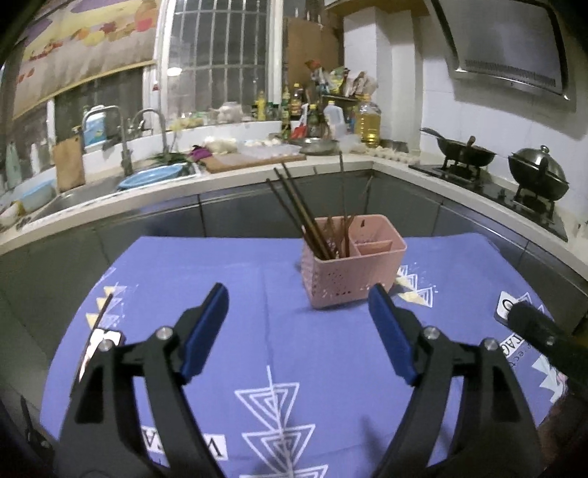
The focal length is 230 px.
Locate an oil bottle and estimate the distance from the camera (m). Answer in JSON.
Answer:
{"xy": [368, 123], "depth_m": 1.082}

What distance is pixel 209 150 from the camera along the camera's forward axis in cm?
97.5

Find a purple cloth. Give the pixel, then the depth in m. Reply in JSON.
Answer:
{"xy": [206, 264], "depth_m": 0.453}

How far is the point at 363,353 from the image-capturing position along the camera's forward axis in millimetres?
286

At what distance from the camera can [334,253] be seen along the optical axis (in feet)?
1.254

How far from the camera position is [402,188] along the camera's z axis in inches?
33.67

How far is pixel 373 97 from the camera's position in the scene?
1117mm

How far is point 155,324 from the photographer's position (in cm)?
30.1

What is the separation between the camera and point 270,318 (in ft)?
1.118

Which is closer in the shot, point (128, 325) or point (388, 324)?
point (388, 324)

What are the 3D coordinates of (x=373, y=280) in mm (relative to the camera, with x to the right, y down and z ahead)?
(126, 79, 358)

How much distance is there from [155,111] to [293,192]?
0.905 m

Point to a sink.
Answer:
[85, 191]

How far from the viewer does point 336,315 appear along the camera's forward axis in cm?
34.9

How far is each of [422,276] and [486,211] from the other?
1.310ft

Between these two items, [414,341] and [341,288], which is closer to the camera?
[414,341]

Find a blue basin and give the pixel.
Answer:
(154, 177)

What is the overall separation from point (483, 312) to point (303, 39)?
1.654 meters

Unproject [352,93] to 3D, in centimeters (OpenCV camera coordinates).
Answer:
(32.7, -83.3, 114.9)

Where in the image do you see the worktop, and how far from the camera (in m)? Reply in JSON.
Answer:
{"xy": [235, 179], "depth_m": 0.691}

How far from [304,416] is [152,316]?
28.8cm

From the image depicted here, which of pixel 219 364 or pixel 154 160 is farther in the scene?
pixel 154 160
